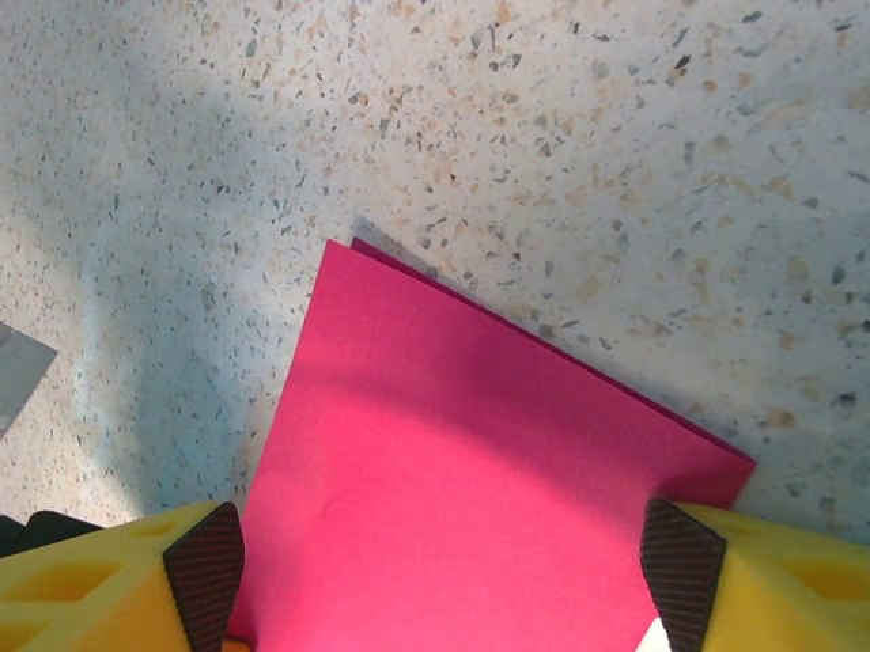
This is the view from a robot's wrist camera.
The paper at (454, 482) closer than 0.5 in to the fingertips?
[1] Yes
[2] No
[2] No
